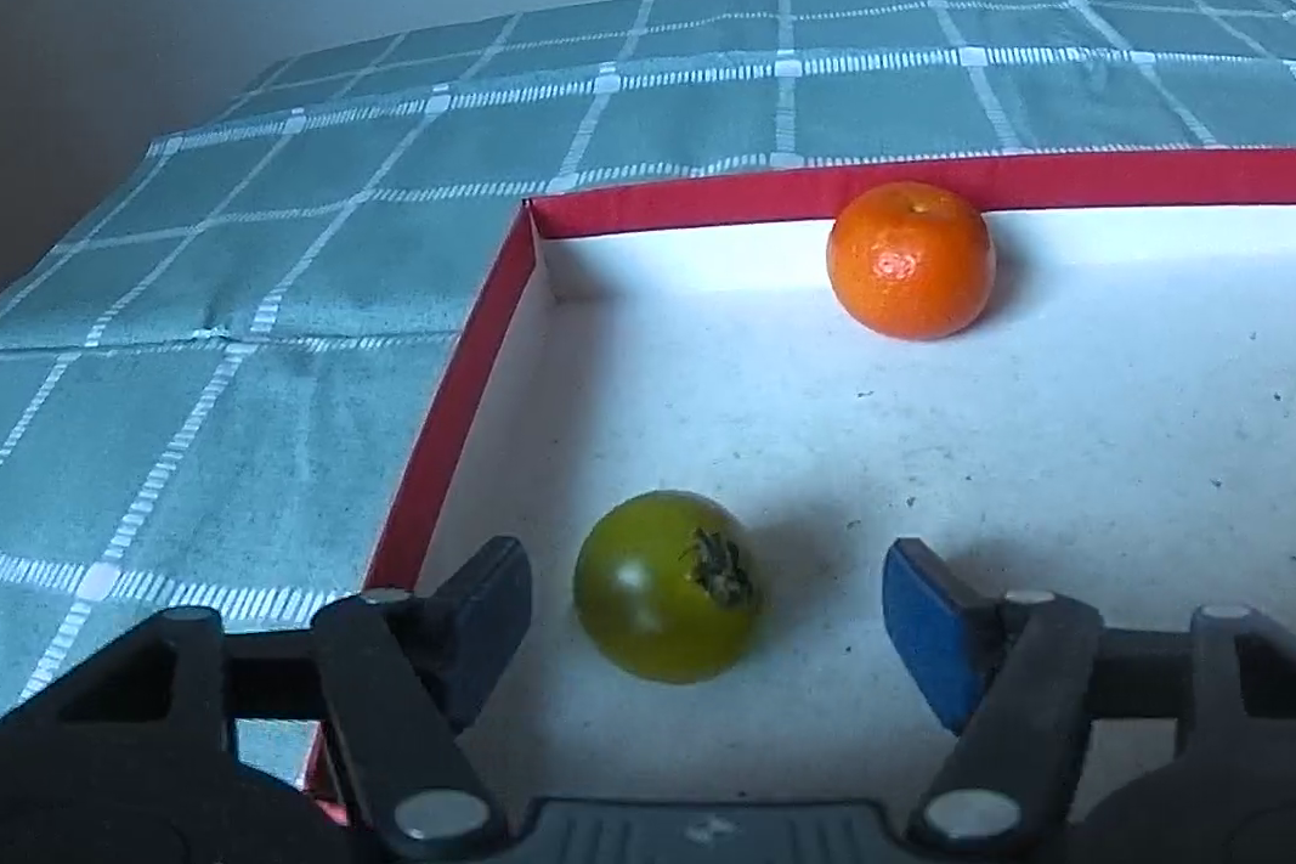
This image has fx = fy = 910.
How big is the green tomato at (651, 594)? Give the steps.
Real size ≈ 3.2 cm
Edge pixels: (578, 619), (752, 561)
Apparent size = √((752 - 578)² + (619 - 561)²) = 183 px
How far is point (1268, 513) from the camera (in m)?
0.173
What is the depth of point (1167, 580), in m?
0.165
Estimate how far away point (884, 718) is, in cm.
15.0
